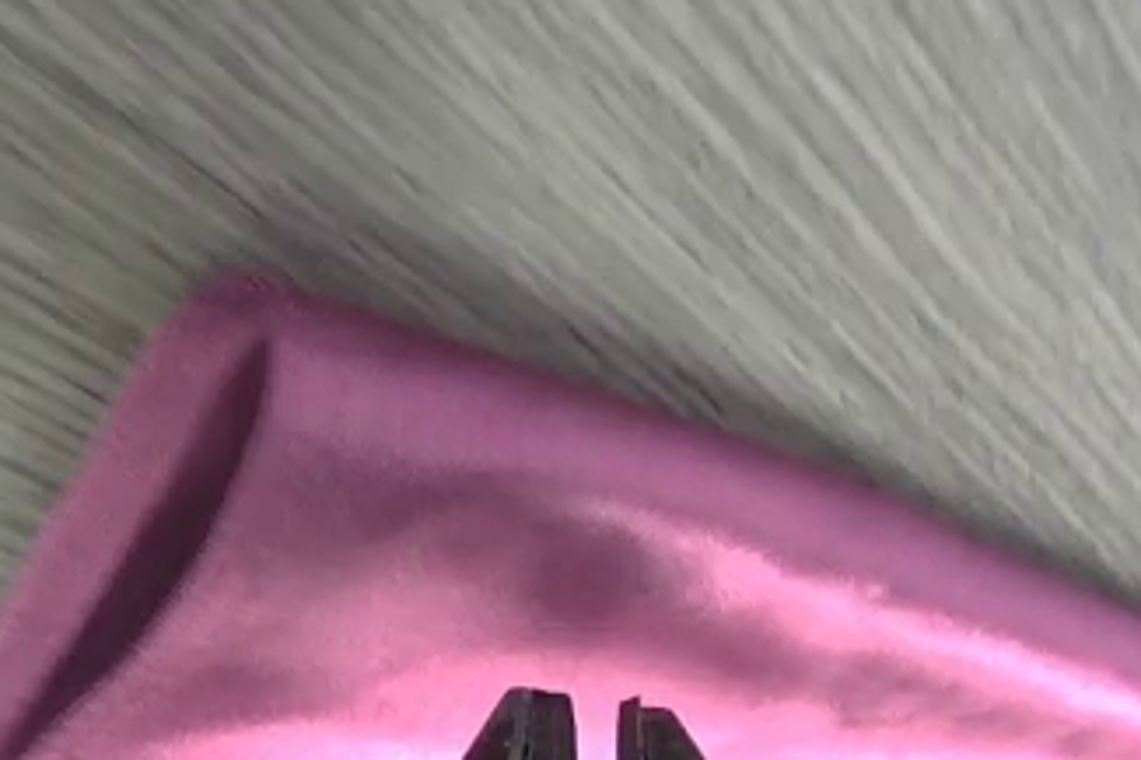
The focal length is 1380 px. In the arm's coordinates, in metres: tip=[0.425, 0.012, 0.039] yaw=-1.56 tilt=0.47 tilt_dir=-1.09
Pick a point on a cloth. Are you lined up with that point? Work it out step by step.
Cloth: pixel (330, 527)
Where the gripper would land: (513, 599)
Error right in the image: about -0.020 m
Error up in the image: about 0.017 m
Image right, in the arm's axes = (cos(yaw), sin(yaw)) = (cos(-1.56), sin(-1.56)) = (0.011, -1.000)
Image up, in the arm's axes = (-sin(yaw), cos(yaw)) = (1.000, 0.011)
Move = error right * image right + error up * image up = -0.020 * (0.011, -1.000) + 0.017 * (1.000, 0.011) = (0.017, 0.020) m
Goal = tip + move = (0.425, 0.012) + (0.017, 0.020) = (0.442, 0.032) m
Distance to move = sqrt(0.017^2 + 0.020^2) = 0.026 m
Lined up (within 0.02 m)? 0.026 >= 0.02, so no
